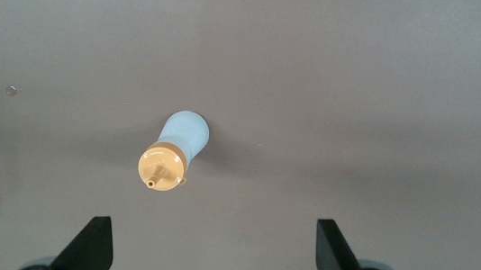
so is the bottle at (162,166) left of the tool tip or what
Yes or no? Yes
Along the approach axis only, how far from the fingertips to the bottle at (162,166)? Approximately 0.224 m
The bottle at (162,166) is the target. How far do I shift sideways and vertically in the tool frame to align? 0.074 m to the left; 0.041 m down
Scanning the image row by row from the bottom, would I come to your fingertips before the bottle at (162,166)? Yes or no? Yes
